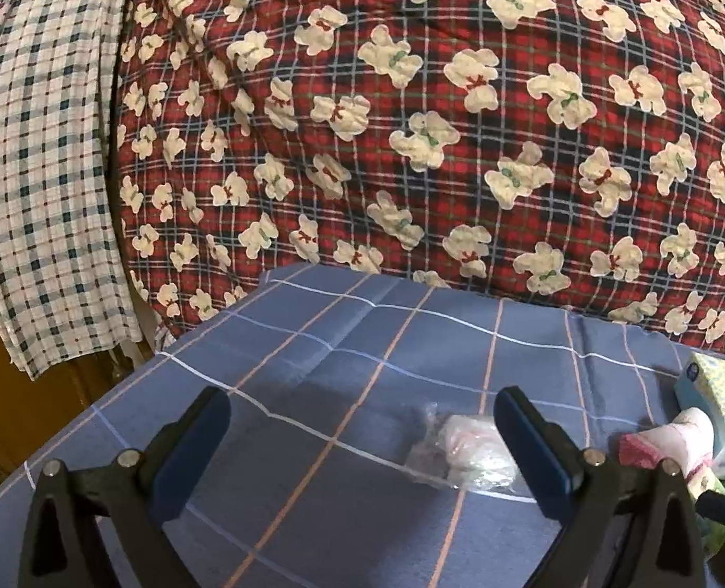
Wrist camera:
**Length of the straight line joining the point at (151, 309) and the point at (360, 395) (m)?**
roughly 0.663 meters

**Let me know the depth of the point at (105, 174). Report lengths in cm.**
roughly 48.9 centimeters

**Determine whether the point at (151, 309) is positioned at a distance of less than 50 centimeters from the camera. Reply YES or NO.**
NO

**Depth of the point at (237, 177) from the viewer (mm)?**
roughly 473 millimeters

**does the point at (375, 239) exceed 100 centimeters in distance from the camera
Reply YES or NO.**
NO

